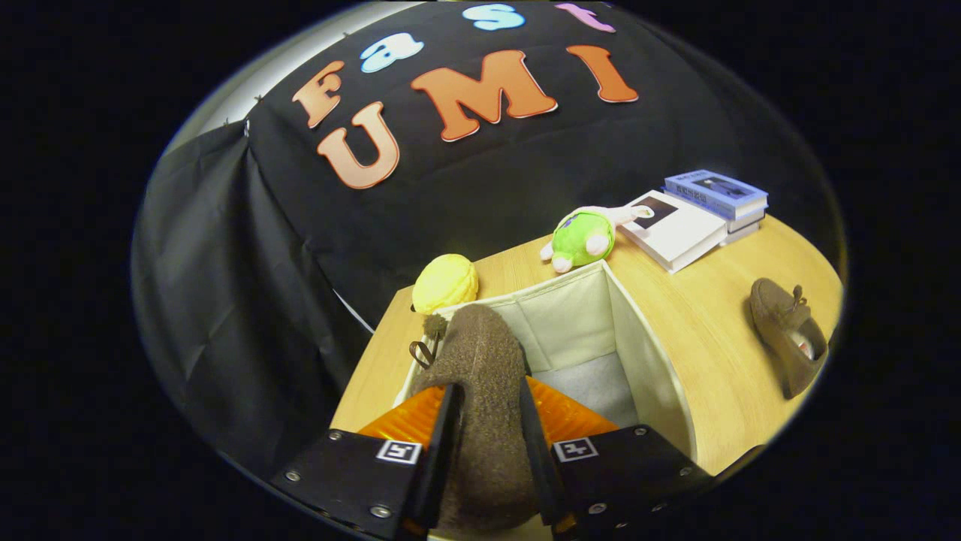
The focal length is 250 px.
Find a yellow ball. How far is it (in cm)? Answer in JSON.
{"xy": [445, 288], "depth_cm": 48.9}
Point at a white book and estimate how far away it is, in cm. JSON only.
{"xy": [676, 230], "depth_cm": 36.1}
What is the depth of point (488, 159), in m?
0.61
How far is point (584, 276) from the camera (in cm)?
22.2
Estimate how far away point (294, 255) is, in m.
0.75
